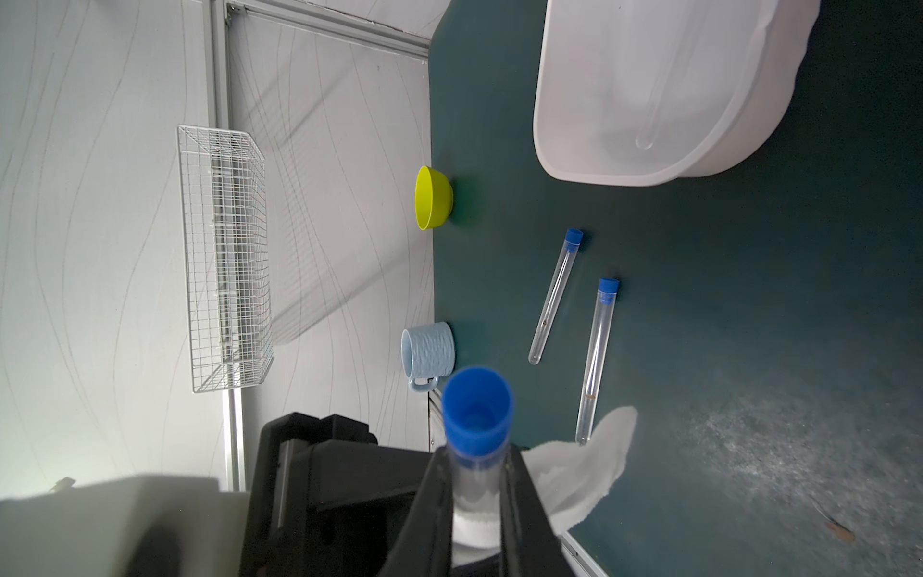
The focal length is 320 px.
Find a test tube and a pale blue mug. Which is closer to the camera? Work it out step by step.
Test tube: pixel (572, 239), depth ≈ 31.6 cm
Pale blue mug: pixel (428, 343), depth ≈ 59.7 cm
Compare the depths: 31.6 < 59.7
Closer to the camera: test tube
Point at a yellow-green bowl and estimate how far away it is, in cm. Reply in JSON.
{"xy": [434, 189], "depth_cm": 57.8}
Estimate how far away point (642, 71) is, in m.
0.26
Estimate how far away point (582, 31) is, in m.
0.26
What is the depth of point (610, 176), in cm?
20.5
